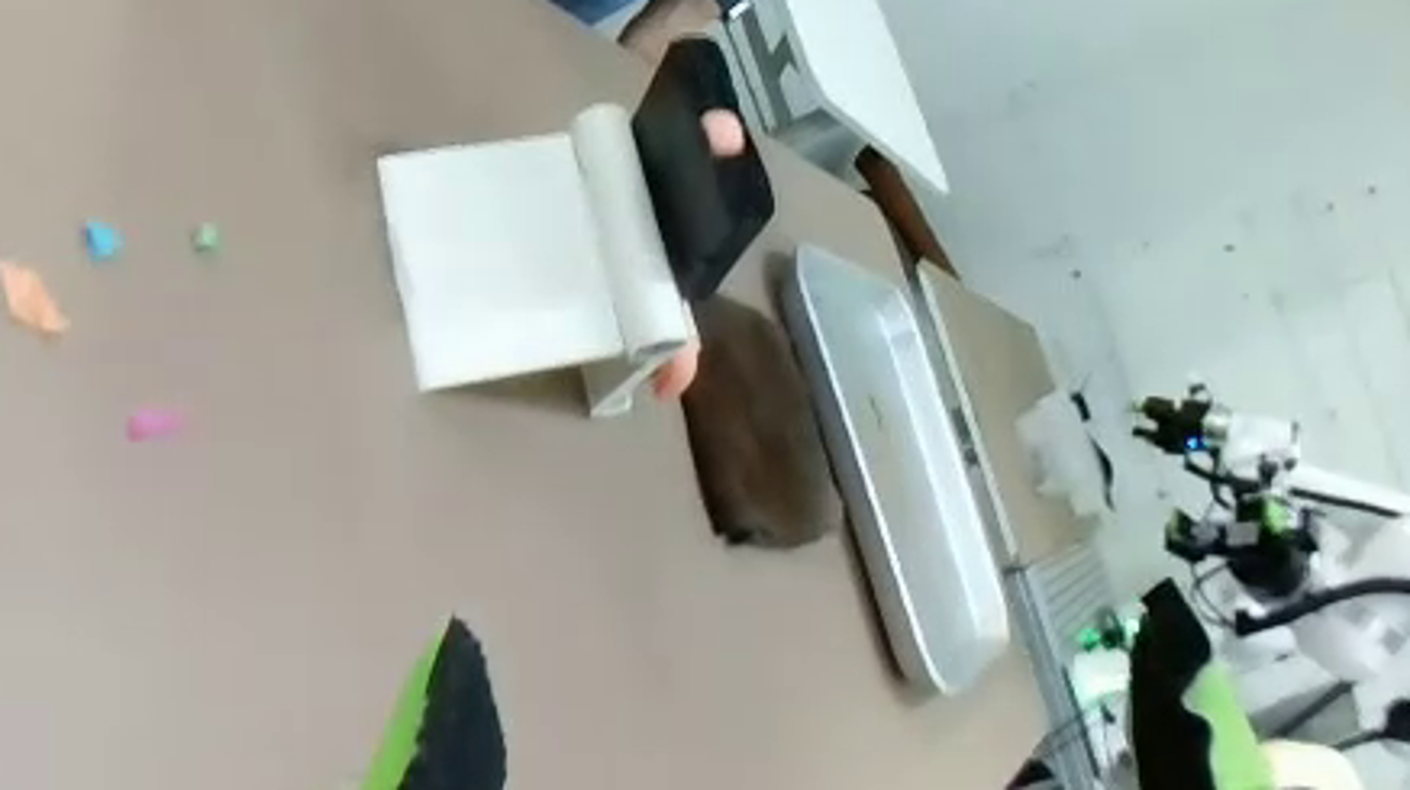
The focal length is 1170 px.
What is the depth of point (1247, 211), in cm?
365.9
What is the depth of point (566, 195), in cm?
49.5
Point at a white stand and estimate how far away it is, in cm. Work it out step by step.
Location: (530, 259)
Endpoints: (406, 308), (663, 245)
Size in pixels = √((663 − 406)² + (308 − 245)²) = 265 px
Real size ≈ 10.9 cm
Depth = focal length × real size ÷ size in pixels = 1170 × 10.9 ÷ 265 = 48.1 cm
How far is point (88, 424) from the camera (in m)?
0.304
